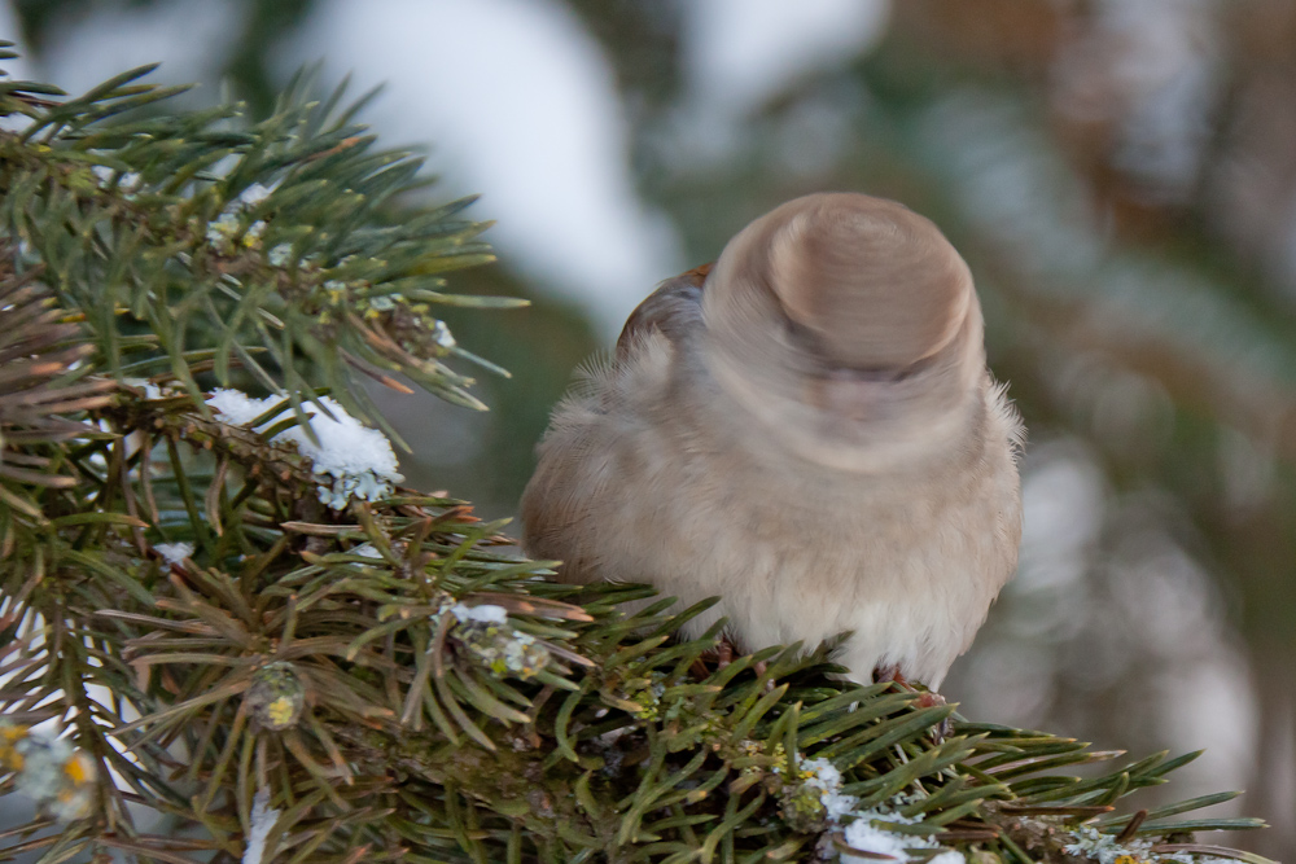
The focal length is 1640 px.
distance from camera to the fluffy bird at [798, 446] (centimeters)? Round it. 24
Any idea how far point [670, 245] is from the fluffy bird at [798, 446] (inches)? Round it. 4
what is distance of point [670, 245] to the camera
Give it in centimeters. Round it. 34
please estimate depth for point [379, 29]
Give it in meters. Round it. 0.32
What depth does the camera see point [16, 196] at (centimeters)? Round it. 17
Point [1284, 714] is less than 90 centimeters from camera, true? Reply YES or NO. YES
